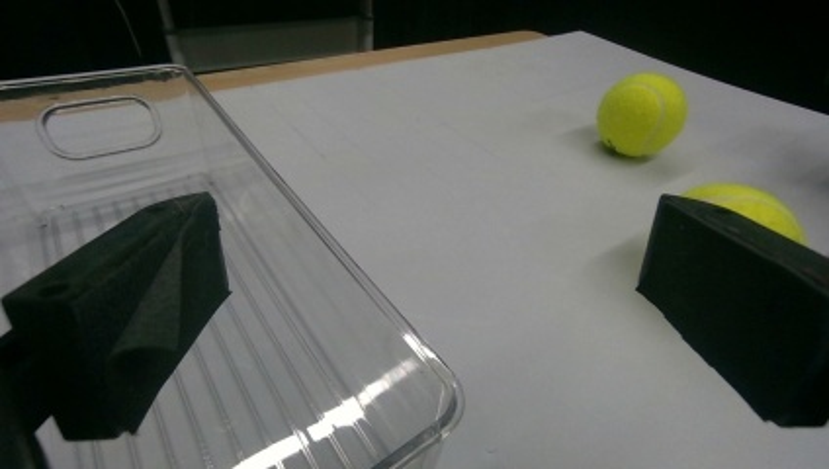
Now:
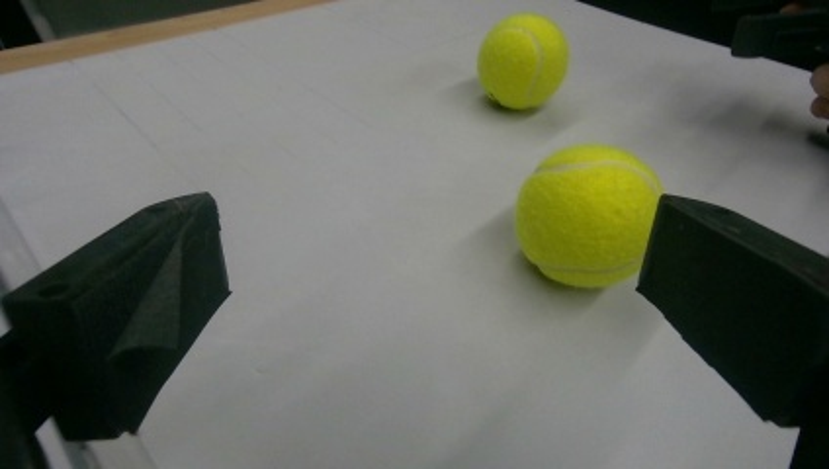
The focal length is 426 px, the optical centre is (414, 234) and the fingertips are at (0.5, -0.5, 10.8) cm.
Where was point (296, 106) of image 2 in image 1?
[432, 136]
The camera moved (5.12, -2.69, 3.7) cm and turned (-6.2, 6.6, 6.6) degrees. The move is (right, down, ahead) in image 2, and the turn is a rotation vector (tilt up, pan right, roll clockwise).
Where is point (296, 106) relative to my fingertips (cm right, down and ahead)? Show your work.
In image 1: (432, 136)
Lens distortion: small
With the camera's turn undone = (432, 136) rotated by (6.2, -6.6, -6.6) degrees = (368, 87)
Shift in x = 368 - 296 = 72 px
Pixels from centre = 368 - 414 = -46 px
Depth = (focal length * move right - pixels from centre * move ahead) / shift = (426 * 5.12 - (-46) * 3.7) / 72 = (2181.12 - (-170.2)) / 72 = 2351.32 / 72 = 32.7 cm
Right of the camera = (x - centre x) * depth / focal length = (296 - 414) * 32.7 / 426 = -9.1 cm
Down from the camera = (y - centre y) * depth / focal length = (106 - 234) * 32.7 / 426 = -9.8 cm
Offset = (right, down, depth) - fingertips = (-9.1, -9.8, 32.7) - (0.5, -0.5, 10.8) = (-9.6, -9.3, 21.9) cm
If I closed now, would that point be between the fingertips? no
